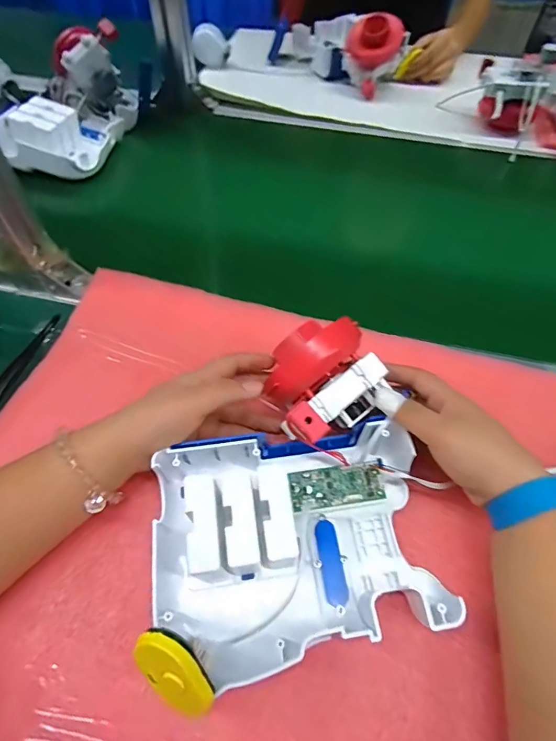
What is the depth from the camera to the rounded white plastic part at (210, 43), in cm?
77.1
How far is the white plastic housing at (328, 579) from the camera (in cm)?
27.8
